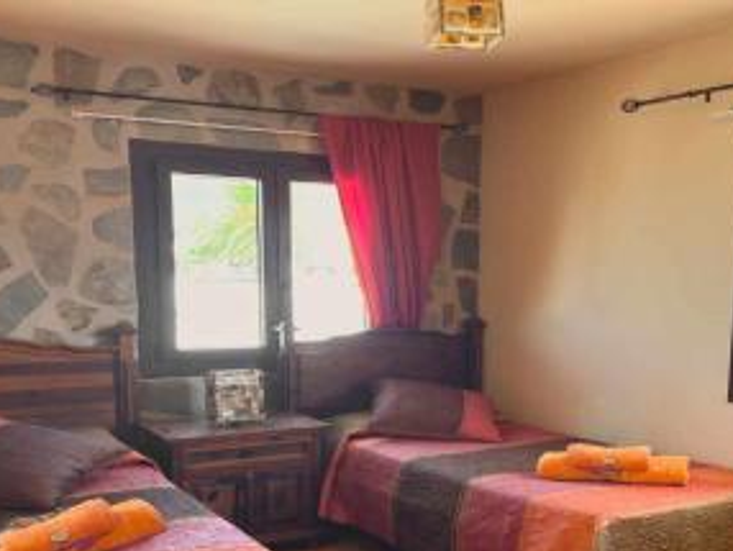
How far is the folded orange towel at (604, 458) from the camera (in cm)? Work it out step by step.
Edge pixels: (565, 452), (652, 456)
Physical size: about 32.6 cm
Size in the image = sqrt((652 - 565)^2 + (456 - 452)^2) = 87 px
Focal length: about 870 px
Distance from the camera = focal length * physical size / size in the image = 870 * 32.6 / 87 = 326.0 cm
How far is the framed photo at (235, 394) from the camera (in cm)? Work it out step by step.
Edge pixels: (206, 397), (265, 397)
Physical size: about 26.4 cm
Size in the image = 265 - 206 = 59 px
Distance from the camera = focal length * physical size / size in the image = 870 * 26.4 / 59 = 389.3 cm
